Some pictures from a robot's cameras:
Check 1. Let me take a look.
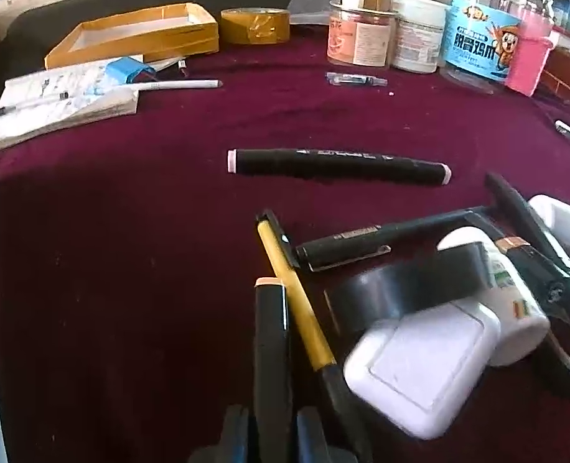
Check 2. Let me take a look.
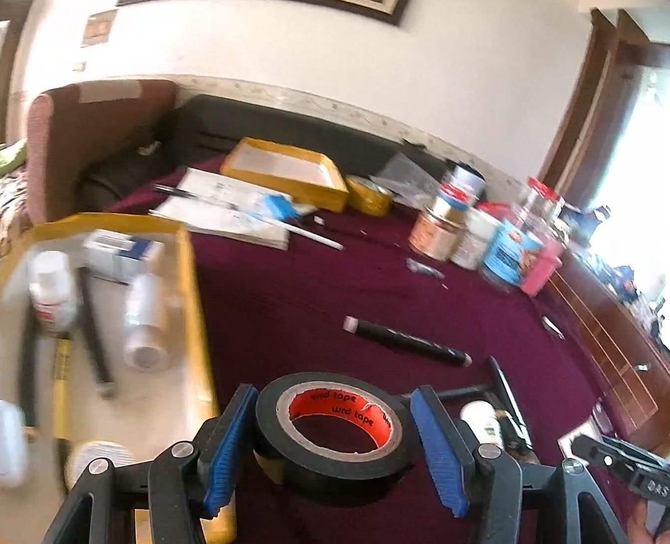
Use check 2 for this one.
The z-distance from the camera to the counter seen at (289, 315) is 29 cm.
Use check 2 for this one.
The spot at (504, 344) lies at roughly 38 cm from the camera.
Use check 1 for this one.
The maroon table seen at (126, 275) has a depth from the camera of 17 cm.
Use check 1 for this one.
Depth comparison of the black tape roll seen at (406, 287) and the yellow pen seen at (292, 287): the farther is the yellow pen.
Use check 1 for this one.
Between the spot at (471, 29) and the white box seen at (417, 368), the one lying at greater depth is the spot at (471, 29).
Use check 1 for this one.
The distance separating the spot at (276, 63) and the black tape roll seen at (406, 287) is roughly 40 cm.
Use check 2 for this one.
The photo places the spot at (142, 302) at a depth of 19 cm.
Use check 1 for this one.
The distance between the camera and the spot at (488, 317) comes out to 11 cm.
